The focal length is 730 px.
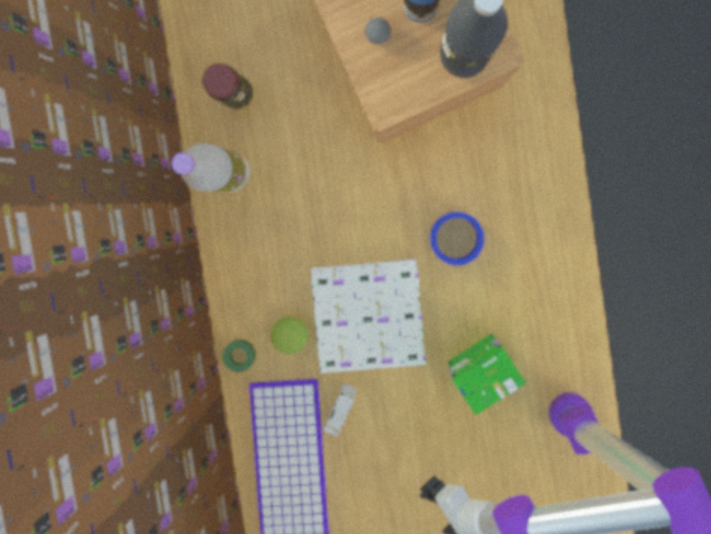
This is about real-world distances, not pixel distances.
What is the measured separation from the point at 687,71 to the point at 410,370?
1370 mm

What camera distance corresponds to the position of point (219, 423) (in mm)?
1867

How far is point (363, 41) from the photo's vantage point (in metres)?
1.097

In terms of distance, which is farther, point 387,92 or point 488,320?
point 488,320

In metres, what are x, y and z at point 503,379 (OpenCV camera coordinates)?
(0.249, 0.188, 1.216)

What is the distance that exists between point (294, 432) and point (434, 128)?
2.051 feet

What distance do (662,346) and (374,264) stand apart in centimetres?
125.0

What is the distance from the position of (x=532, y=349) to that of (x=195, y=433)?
79.2 centimetres

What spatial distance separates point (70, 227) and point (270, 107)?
41.4cm

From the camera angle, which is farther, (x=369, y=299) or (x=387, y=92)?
(x=369, y=299)

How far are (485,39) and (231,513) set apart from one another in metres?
1.413

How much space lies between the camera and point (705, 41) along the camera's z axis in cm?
208.5

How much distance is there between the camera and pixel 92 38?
1.385 m

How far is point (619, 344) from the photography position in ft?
7.155

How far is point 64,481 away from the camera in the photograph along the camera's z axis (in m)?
1.064

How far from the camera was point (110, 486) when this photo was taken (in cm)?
121.0

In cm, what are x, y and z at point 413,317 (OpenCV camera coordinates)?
(10.7, 9.2, 133.5)

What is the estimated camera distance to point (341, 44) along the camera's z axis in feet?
3.605

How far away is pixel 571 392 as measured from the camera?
1.353 meters

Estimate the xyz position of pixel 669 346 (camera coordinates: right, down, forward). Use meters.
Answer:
(0.948, 0.238, 2.172)
